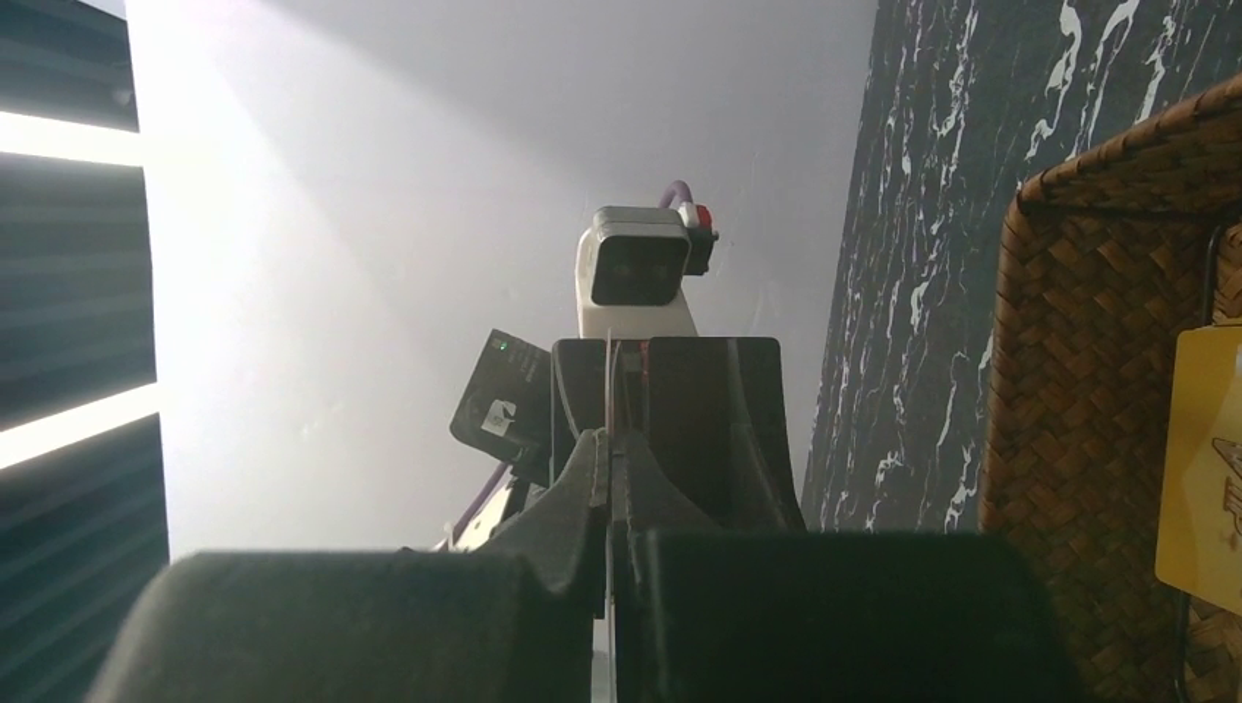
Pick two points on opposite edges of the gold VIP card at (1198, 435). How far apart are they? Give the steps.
True size ≈ 8.5 cm
Endpoints: (1198, 330), (1198, 596)
Apparent size = 596 - 330 = 266 px
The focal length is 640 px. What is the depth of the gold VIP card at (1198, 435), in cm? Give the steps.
Depth = focal length · true size / apparent size = 640 · 8.5 / 266 = 20.5 cm
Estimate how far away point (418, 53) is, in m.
0.795
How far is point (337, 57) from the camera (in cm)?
80.4
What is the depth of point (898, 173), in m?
0.581
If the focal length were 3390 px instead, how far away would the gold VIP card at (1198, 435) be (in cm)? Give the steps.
Depth = focal length · true size / apparent size = 3390 · 8.5 / 266 = 108.3 cm
